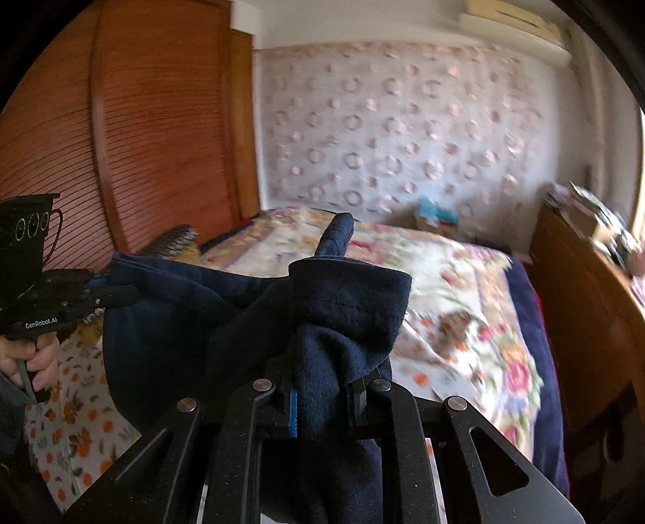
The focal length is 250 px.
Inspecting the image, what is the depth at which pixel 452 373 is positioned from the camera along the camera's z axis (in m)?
0.40

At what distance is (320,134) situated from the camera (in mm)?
1836

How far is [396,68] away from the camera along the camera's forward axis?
4.375 ft

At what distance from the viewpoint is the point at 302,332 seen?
95mm

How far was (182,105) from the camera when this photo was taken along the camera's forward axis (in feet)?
2.59

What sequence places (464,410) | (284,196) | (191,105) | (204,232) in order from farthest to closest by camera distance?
(284,196) > (204,232) > (191,105) > (464,410)

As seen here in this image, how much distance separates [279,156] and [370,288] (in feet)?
7.43

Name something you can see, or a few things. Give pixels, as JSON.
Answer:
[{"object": "wooden wardrobe", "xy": [121, 133]}, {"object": "navy garment", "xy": [194, 322]}]

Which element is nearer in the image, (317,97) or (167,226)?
(167,226)

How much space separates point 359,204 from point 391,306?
2.08 m

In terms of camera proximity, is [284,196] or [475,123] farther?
[284,196]

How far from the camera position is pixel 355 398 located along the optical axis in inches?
3.08

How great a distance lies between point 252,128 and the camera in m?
1.93

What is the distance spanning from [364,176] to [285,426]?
6.822 ft

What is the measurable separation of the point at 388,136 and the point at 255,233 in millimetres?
1294

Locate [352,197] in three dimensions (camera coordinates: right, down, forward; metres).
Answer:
(0.296, -0.687, 2.040)

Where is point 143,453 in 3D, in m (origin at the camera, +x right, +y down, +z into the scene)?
(-0.050, 0.050, 0.047)

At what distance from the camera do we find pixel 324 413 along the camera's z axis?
8.0cm
